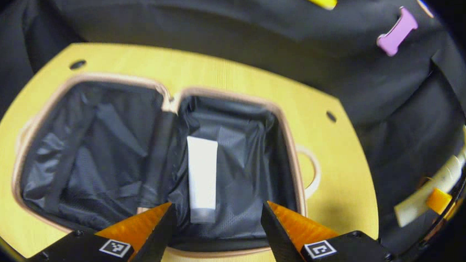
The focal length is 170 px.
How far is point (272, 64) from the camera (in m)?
0.502
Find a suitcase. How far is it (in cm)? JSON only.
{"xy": [93, 154], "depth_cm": 19.8}
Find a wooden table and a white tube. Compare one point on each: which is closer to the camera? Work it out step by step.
Wooden table: at (230, 72), depth ≈ 47.7 cm
White tube: at (202, 170), depth ≈ 27.2 cm
Depths: 27.2 < 47.7
Answer: white tube
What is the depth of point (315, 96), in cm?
56.1
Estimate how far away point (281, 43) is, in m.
0.422
